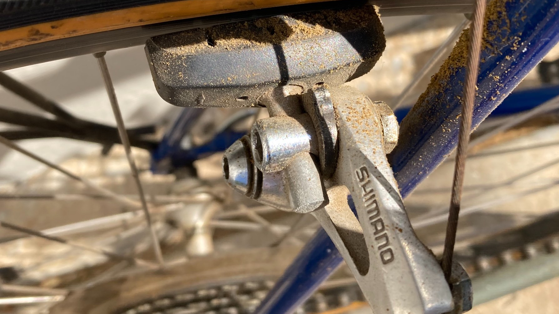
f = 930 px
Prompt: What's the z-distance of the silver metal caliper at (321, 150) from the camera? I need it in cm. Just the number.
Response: 18.7

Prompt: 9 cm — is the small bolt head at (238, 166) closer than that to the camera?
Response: no

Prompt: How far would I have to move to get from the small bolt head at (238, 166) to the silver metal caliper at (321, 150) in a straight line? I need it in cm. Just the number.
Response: 1.8

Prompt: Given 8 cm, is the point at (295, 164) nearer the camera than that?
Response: no

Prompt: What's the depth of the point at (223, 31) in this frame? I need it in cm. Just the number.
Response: 19.4

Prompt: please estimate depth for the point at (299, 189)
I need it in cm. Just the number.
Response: 18.5

